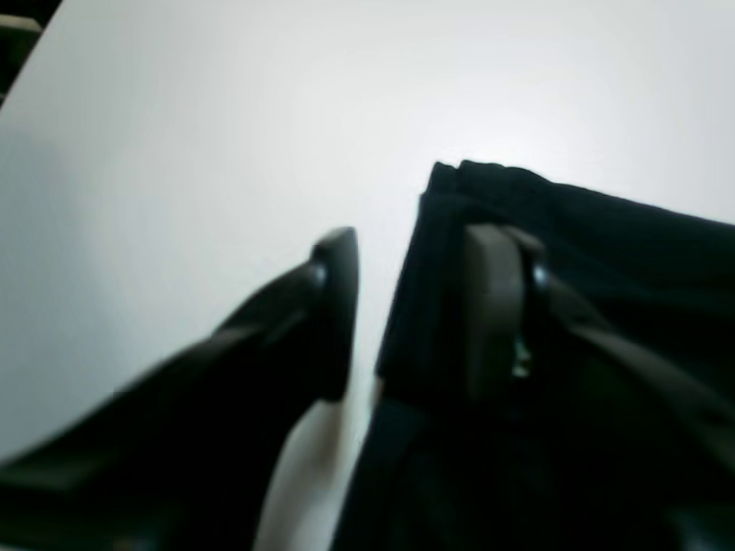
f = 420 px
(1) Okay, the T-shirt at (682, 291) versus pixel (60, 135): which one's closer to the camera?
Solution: the T-shirt at (682, 291)
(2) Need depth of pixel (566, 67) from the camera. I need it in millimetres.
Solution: about 197 mm
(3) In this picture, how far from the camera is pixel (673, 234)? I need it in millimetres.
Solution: about 143 mm
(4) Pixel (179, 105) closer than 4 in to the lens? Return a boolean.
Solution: false
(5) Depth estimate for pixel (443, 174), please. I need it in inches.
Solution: about 7.4 in
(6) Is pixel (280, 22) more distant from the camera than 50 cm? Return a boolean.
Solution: false
